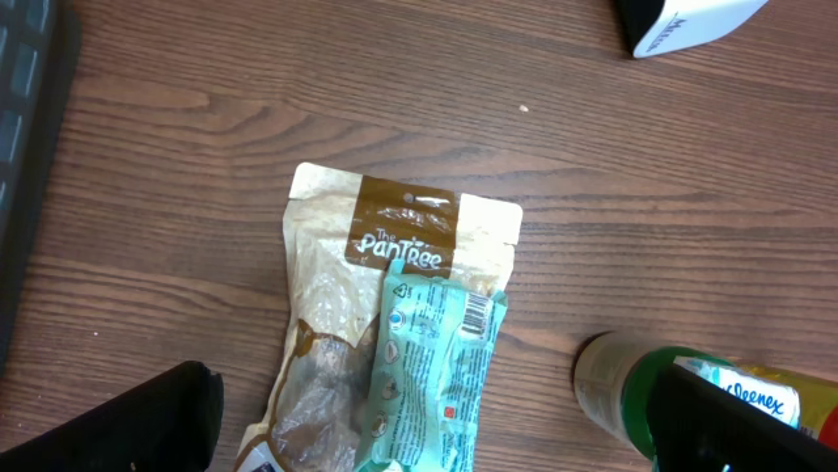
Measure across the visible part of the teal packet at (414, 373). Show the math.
Real size ≈ 6.2 cm
Edge pixels: (375, 365), (481, 388)
Size in pixels = √((481 - 375)² + (388 - 365)²) = 108 px
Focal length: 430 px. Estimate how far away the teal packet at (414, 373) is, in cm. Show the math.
Depth = focal length · real size / size in pixels = 430 · 6.2 / 108 = 24.7 cm
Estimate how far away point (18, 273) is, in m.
0.261
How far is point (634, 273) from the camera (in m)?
0.310
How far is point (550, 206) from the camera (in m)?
0.306
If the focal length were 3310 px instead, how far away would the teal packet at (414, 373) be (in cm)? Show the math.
Depth = focal length · real size / size in pixels = 3310 · 6.2 / 108 = 190.0 cm
